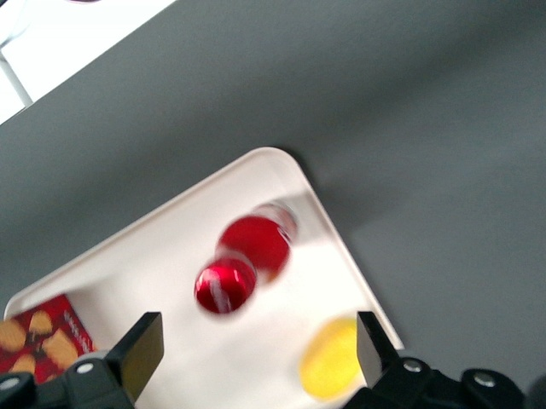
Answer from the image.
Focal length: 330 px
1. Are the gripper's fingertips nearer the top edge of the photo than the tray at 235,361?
Yes.
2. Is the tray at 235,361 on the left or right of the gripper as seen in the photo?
The tray at 235,361? left.
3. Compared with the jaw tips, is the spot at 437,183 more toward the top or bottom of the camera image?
The spot at 437,183 is closer to the top edge than the jaw tips.
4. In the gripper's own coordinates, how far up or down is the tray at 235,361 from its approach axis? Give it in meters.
You'd move 0.138 m down.
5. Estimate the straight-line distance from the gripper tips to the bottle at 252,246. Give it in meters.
0.073 m from the fingertips.
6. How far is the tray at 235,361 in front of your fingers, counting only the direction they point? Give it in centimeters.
17.7 cm along the approach axis.
